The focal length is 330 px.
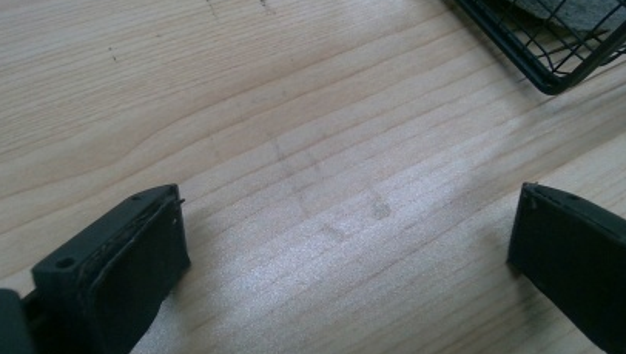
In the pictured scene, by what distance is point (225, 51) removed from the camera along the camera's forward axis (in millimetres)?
127

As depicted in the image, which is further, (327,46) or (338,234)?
(327,46)

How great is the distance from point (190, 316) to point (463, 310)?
74 millimetres

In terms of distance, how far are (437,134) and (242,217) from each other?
6.9cm

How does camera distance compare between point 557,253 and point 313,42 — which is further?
point 313,42

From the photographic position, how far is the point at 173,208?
0.078 metres

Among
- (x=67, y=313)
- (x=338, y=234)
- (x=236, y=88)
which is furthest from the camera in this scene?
(x=236, y=88)

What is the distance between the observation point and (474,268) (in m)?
0.095

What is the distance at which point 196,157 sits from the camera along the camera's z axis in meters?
0.108

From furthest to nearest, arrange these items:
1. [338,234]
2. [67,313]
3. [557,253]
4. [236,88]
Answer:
1. [236,88]
2. [338,234]
3. [557,253]
4. [67,313]

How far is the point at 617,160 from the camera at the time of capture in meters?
0.108

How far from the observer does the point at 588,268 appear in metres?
0.066

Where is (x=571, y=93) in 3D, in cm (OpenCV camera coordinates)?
(9.2, -3.0, 11.9)

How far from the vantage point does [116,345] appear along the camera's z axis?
6.0 cm

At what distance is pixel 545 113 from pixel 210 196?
11.6cm

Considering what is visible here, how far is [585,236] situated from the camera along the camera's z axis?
0.215 feet

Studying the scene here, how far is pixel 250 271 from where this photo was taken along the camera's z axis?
3.71 inches

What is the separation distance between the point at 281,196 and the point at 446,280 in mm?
53

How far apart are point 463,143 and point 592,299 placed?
2.26 inches

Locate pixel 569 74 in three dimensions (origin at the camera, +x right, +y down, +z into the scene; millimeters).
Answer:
(79, -32, 103)

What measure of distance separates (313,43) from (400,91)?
1.50 inches

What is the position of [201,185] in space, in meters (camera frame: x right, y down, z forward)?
(-0.035, 0.003, 0.105)

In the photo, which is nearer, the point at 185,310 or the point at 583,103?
the point at 185,310
